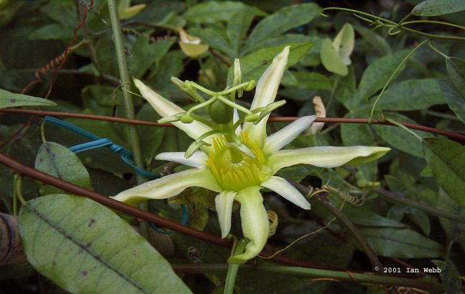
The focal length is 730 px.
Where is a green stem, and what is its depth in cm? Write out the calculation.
Pixel: (352, 276)
Endpoints: (257, 267), (443, 286)
Apparent span = sqrt((443 - 257)^2 + (286 - 267)^2) = 187 px
Real span: about 5.4 cm
Depth = focal length * real span / apparent span = 730 * 5.4 / 187 = 21.1 cm
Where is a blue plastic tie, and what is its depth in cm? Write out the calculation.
Pixel: (114, 149)
Endpoints: (46, 116), (186, 219)
Apparent span = sqrt((186 - 46)^2 + (219 - 116)^2) = 174 px
Real span: about 5.3 cm
Depth = focal length * real span / apparent span = 730 * 5.3 / 174 = 22.2 cm
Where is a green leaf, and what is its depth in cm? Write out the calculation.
Pixel: (266, 58)
Endpoints: (227, 75), (312, 43)
Apparent span = sqrt((312 - 227)^2 + (75 - 43)^2) = 91 px
Real span: about 3.0 cm
Depth = focal length * real span / apparent span = 730 * 3.0 / 91 = 24.1 cm
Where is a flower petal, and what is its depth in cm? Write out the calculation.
Pixel: (327, 155)
Endpoints: (268, 160), (390, 149)
Apparent span = sqrt((390 - 268)^2 + (160 - 149)^2) = 122 px
Real span: about 3.3 cm
Depth = focal length * real span / apparent span = 730 * 3.3 / 122 = 19.7 cm
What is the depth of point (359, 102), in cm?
28.0
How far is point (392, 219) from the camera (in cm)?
25.2
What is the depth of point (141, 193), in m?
0.196
